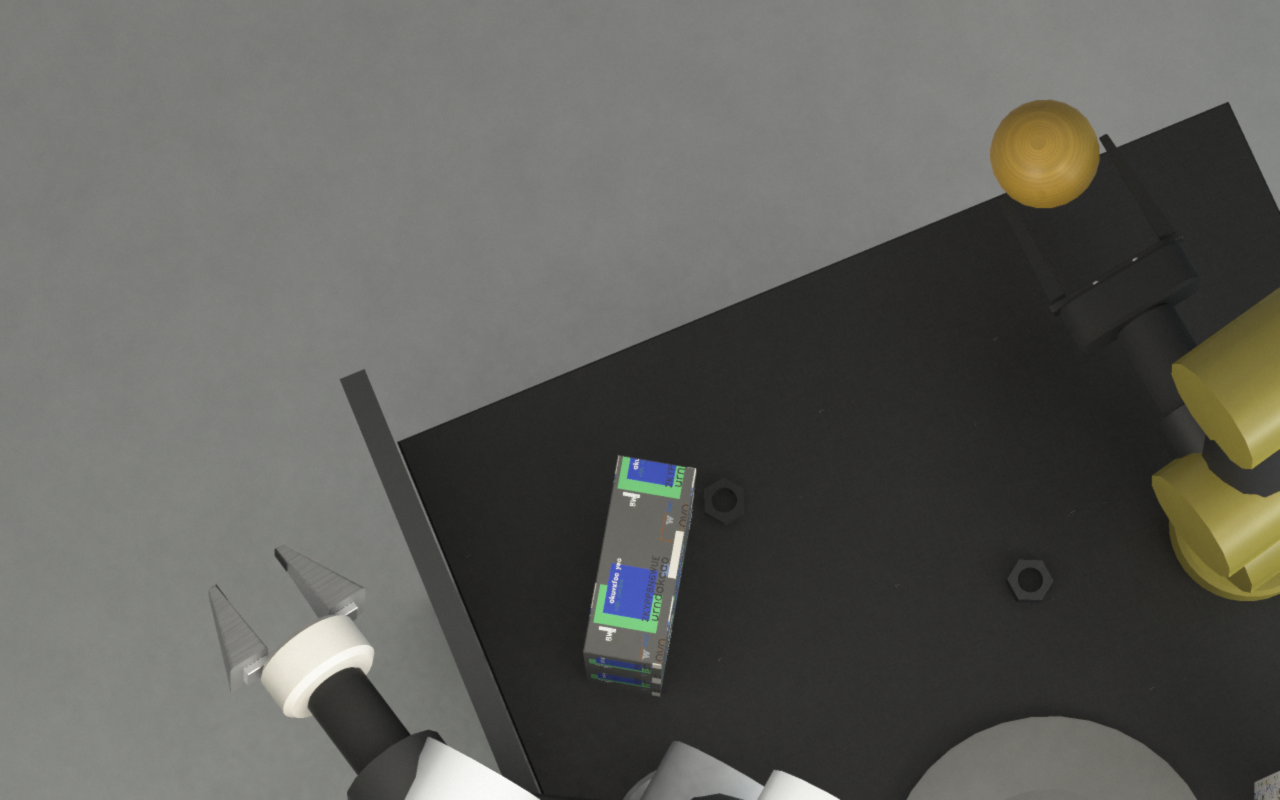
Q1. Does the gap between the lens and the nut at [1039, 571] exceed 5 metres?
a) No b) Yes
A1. a

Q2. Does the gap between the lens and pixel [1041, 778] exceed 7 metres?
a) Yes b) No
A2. b

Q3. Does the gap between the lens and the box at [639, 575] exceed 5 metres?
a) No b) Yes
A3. a

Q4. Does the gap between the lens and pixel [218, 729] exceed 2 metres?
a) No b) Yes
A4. b

